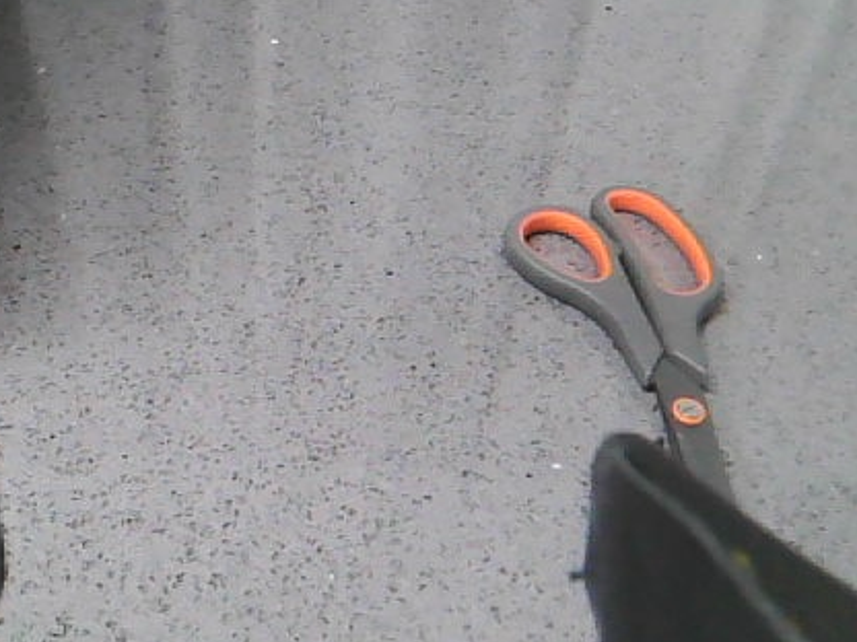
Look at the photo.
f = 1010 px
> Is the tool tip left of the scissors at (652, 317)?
yep
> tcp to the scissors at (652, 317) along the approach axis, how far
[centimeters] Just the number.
23.5
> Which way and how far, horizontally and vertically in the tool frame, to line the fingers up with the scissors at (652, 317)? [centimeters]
right: 12.9 and down: 9.1
